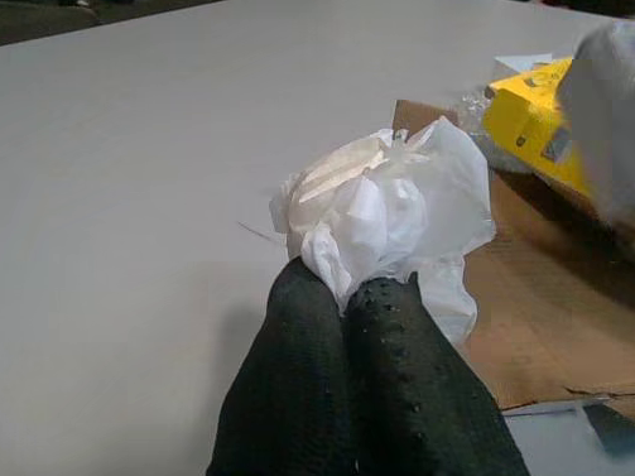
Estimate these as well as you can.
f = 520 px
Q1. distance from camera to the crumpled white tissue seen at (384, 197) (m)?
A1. About 0.096 m.

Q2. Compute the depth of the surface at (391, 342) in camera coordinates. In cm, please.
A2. About 6.7 cm.

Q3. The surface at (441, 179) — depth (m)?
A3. 0.104 m from the camera.

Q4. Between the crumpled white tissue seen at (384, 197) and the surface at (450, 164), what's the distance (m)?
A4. Roughly 0.020 m.

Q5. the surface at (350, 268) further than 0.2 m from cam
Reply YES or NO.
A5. NO

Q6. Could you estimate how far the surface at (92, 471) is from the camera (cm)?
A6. Looks like 16.2 cm.

